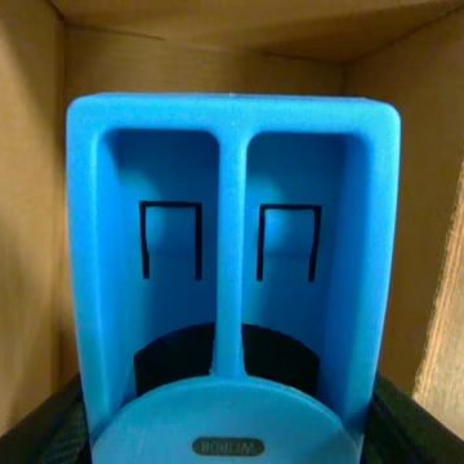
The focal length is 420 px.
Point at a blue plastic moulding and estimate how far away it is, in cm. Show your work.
Pixel: (233, 187)
Edges: (74, 279), (388, 279)
Size in pixels = 388 - 74 = 314 px
Actual size: about 4.9 cm
Distance from the camera = focal length * actual size / size in pixels = 420 * 4.9 / 314 = 6.6 cm
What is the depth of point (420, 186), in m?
0.136
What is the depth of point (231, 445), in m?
0.073
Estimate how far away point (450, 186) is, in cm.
12.2
